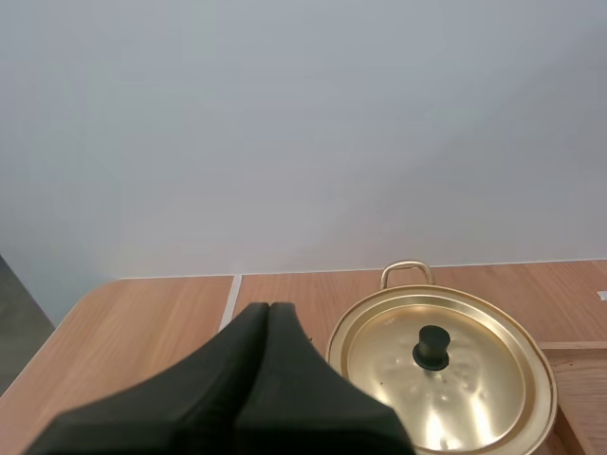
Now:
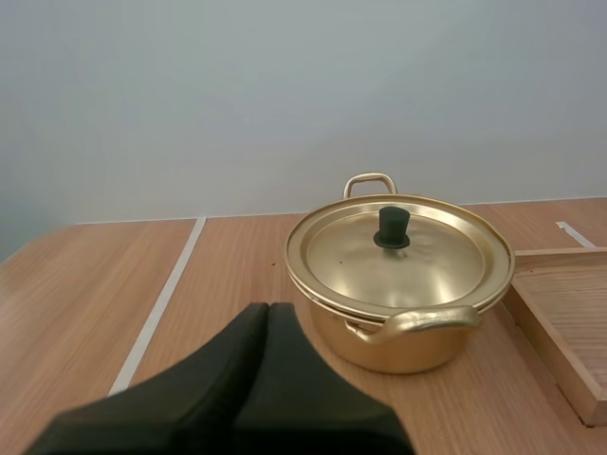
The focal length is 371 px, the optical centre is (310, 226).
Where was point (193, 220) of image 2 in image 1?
[230, 277]
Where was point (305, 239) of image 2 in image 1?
[345, 345]
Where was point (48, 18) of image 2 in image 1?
[94, 104]
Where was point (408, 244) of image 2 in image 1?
[447, 364]
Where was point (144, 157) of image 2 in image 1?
[183, 222]
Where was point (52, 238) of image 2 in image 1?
[100, 295]
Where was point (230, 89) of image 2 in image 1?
[267, 163]
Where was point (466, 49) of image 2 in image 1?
[509, 123]
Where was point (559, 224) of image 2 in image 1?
[601, 294]
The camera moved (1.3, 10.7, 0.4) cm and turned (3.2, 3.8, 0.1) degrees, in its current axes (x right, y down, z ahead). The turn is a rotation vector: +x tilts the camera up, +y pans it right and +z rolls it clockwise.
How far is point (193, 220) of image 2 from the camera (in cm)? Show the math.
Match in image 1: (230, 277)
Lens distortion: small
Without the rotation = (230, 277) rotated by (-3.2, -3.8, -0.1) degrees = (203, 300)
Parallax in y = 300 - 220 = 80 px
Pixels from centre = 300 - 226 = 74 px
Depth = (focal length · move down - pixels from centre · move ahead) / parallax = (371 · 10.7 - 74 · 0.4) / 80 = (3969.7 - 29.6) / 80 = 3940.1 / 80 = 49.3 cm
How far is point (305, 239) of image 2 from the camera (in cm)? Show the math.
Match in image 1: (345, 345)
Lens distortion: small
Without the rotation = (345, 345) rotated by (-3.2, -3.8, -0.1) degrees = (321, 368)
Parallax in y = 368 - 239 = 129 px
Pixels from centre = 368 - 226 = 142 px
Depth = (focal length · move down - pixels from centre · move ahead) / parallax = (371 · 10.7 - 142 · 0.4) / 129 = (3969.7 - 56.8) / 129 = 3912.9 / 129 = 30.3 cm
